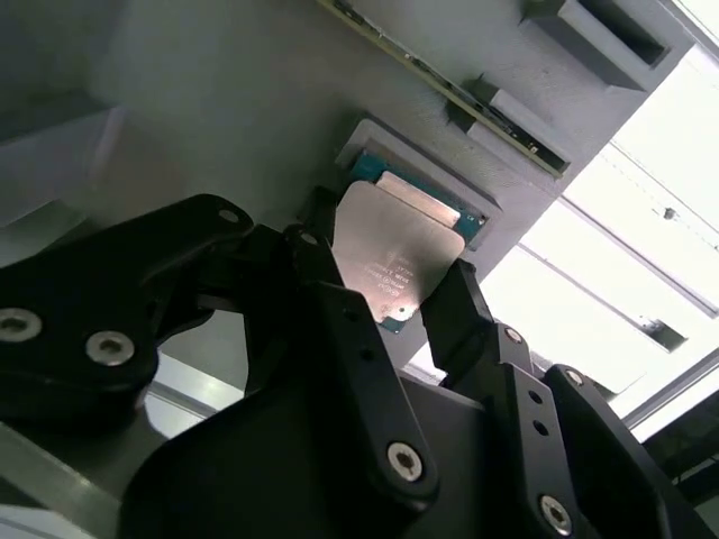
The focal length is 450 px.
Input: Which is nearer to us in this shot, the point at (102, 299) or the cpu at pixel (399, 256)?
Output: The point at (102, 299)
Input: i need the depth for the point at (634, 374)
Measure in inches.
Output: 8.0 inches
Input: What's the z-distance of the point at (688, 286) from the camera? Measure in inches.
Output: 7.2 inches
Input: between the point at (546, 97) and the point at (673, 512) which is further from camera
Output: The point at (546, 97)
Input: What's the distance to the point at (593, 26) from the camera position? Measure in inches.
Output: 4.4 inches
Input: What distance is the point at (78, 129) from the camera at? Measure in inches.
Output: 5.1 inches
